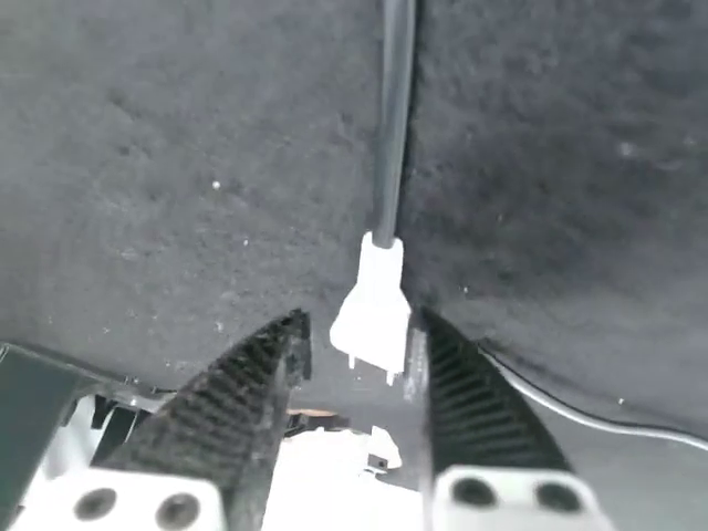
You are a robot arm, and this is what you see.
### Estimate how far from the lens the surface at (437, 413) is. Round it.
9 centimeters

### Estimate how far from the lens the surface at (217, 326) is. Round it.
17 centimeters

### Estimate how far from the lens the surface at (365, 302) is. Round it.
12 centimeters

### Estimate how far from the lens the surface at (675, 490) is. Round it.
22 centimeters

